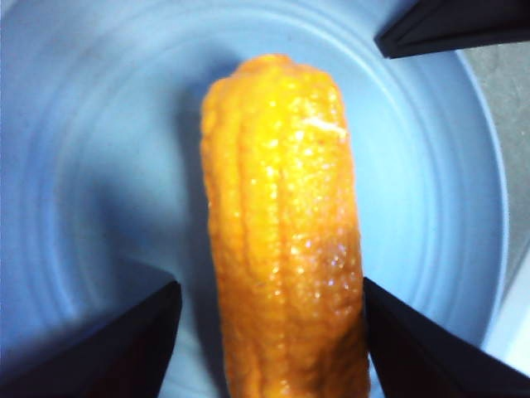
The distance from the camera to the plate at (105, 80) comes out to 11.8 cm.
In tool coordinates, the vertical delta from the gripper's pointing axis to the plate is 6.4 cm up.
Relative to the end effector, the plate falls on the left.
